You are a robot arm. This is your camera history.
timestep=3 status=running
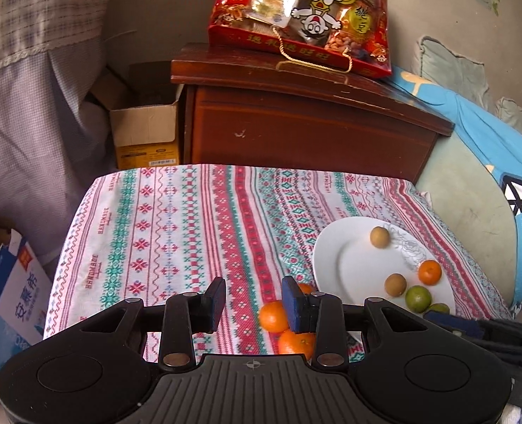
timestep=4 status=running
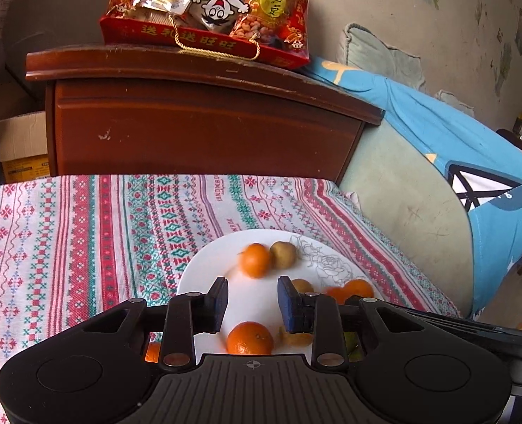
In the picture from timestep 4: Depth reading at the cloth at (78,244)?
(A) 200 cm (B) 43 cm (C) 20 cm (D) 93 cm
(C) 20 cm
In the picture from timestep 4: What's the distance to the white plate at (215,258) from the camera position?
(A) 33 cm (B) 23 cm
(B) 23 cm
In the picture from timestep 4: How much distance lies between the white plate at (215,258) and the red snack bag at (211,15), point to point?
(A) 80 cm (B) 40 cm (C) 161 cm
(B) 40 cm
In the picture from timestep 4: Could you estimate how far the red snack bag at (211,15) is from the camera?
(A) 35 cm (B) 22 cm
(A) 35 cm
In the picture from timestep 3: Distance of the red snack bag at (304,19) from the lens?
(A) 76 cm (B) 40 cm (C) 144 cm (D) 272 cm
(B) 40 cm
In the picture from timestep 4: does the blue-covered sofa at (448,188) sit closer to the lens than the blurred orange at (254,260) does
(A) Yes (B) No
(B) No
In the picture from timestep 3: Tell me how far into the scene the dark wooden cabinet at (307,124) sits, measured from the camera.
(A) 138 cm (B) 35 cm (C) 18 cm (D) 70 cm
(B) 35 cm
